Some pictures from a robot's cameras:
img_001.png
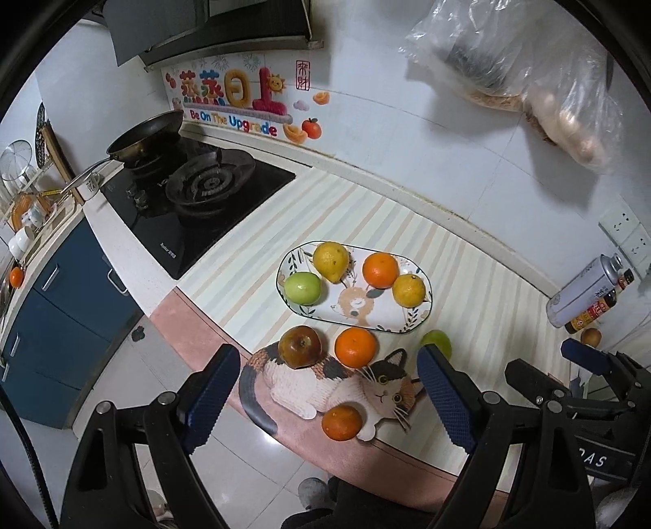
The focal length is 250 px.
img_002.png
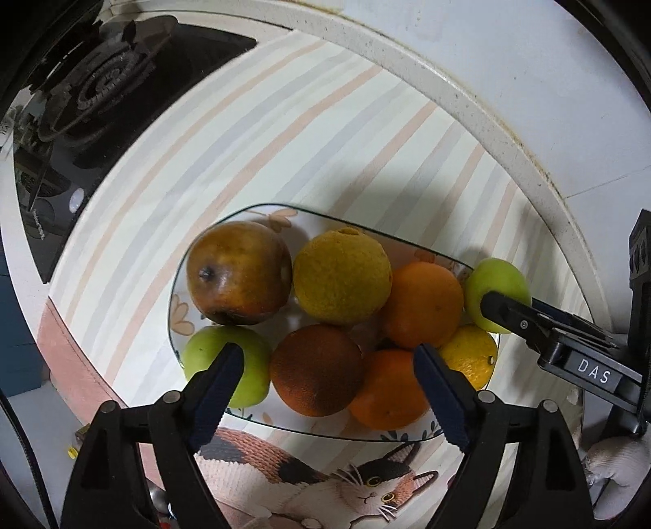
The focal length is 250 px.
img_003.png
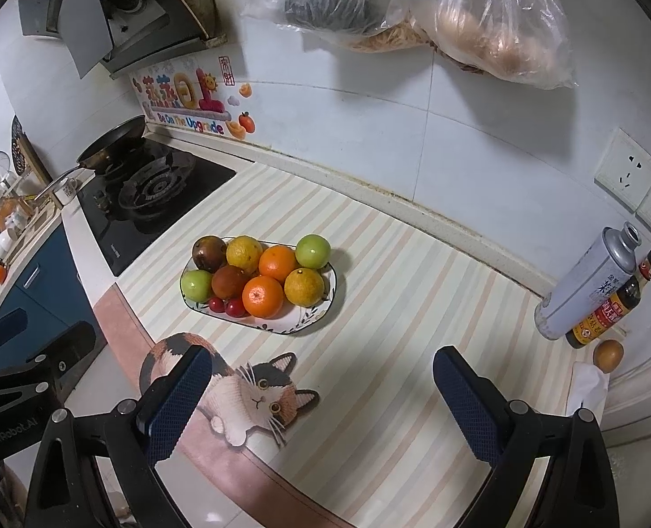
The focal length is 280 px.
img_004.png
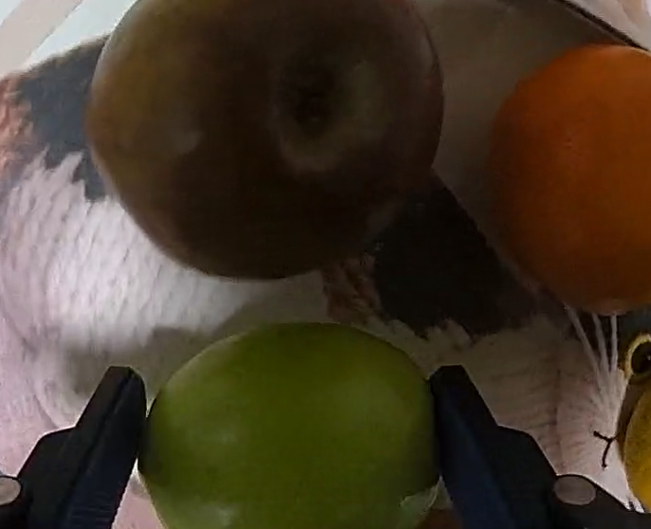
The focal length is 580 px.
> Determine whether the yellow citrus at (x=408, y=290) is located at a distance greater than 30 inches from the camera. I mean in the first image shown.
no
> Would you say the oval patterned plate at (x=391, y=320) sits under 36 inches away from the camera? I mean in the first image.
yes
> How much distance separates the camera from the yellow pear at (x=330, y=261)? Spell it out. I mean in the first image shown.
sixteen inches
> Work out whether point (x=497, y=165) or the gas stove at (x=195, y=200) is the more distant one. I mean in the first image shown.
the gas stove at (x=195, y=200)
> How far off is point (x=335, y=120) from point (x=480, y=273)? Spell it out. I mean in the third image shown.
fifteen inches
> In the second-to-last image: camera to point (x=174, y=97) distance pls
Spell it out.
twenty-eight inches
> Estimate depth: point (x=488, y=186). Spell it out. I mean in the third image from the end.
nine inches
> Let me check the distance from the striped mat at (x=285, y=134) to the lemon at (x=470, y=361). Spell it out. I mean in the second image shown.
ten inches
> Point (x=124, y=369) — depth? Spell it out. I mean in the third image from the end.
six inches
